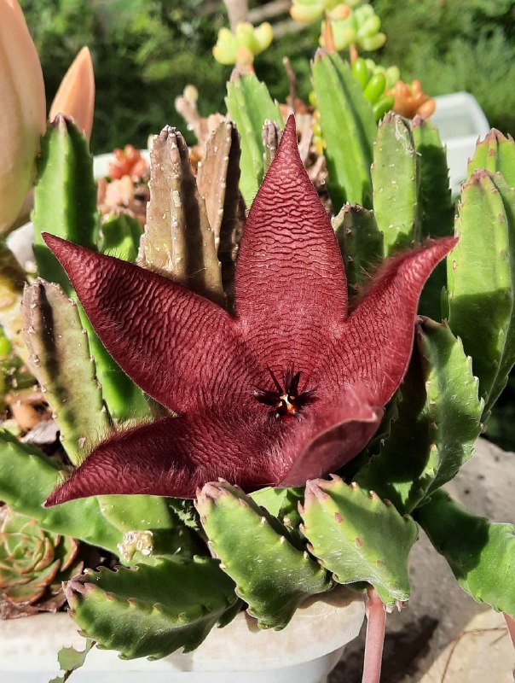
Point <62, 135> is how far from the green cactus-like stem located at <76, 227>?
Estimated: 29 mm.
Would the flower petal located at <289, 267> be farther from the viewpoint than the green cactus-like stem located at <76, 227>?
no
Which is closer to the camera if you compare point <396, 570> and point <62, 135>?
That's point <396, 570>.
